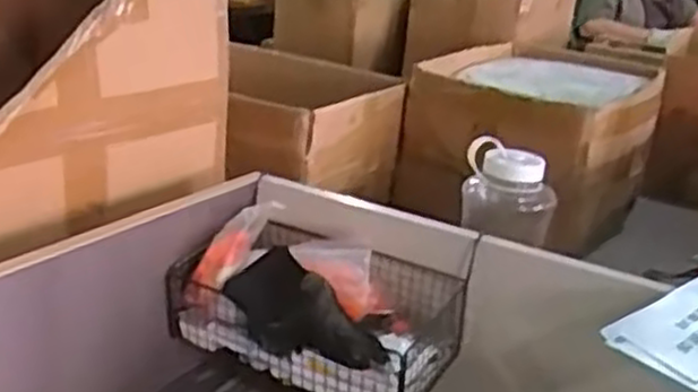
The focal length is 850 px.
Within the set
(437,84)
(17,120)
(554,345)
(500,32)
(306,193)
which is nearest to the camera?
(17,120)

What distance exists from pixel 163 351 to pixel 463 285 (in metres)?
0.323

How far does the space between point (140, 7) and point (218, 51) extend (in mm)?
143

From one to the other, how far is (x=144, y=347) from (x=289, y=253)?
0.176 m

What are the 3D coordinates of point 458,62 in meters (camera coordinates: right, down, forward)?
(0.206, -0.251, 1.613)

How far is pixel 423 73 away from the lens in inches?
56.44

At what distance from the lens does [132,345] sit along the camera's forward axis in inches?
33.62

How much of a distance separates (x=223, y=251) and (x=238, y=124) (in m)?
0.339

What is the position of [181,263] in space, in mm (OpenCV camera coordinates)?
(-172, 70, 874)

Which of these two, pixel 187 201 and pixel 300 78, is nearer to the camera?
pixel 187 201

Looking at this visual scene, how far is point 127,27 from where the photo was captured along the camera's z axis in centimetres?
86.8

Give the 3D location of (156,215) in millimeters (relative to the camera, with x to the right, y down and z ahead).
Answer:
(-192, 19, 848)

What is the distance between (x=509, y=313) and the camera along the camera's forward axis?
0.871 meters

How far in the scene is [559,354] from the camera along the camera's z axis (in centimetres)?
85.5

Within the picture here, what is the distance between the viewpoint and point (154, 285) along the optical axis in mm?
858

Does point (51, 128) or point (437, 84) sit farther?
point (437, 84)

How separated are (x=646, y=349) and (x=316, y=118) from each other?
2.030 feet

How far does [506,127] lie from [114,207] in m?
0.675

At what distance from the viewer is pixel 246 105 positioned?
118.1cm

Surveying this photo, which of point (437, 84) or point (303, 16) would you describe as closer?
point (437, 84)

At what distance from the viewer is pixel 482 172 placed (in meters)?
0.963

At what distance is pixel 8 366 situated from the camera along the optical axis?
70.6 cm

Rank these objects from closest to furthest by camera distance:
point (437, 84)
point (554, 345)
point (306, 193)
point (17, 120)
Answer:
point (17, 120) → point (554, 345) → point (306, 193) → point (437, 84)
